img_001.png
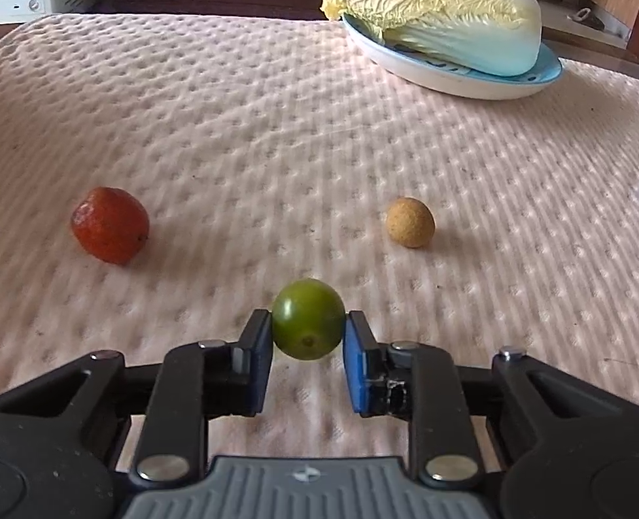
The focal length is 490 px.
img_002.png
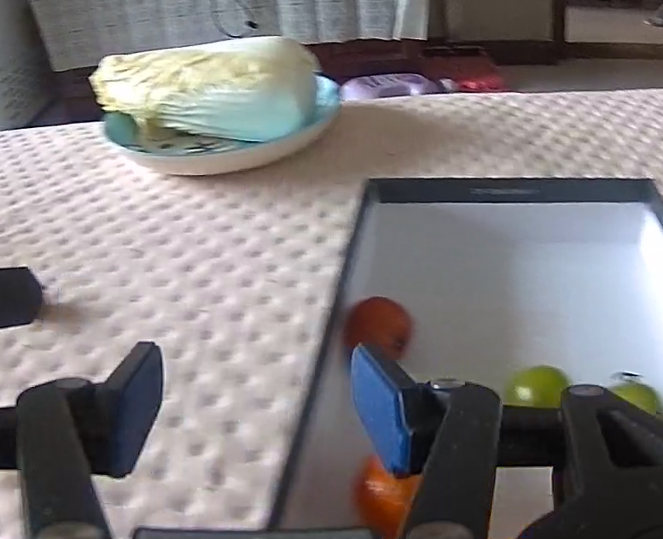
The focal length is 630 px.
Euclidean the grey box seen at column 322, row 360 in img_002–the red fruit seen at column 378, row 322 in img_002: 3.7 cm
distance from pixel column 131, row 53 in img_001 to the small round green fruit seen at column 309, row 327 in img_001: 31.6 cm
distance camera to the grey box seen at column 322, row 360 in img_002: 25.0 cm
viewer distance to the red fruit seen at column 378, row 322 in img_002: 27.6 cm
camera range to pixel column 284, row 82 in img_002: 46.1 cm
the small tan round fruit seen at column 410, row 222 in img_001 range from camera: 22.4 cm
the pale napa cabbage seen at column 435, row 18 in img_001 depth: 35.1 cm
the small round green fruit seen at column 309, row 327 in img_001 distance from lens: 14.4 cm
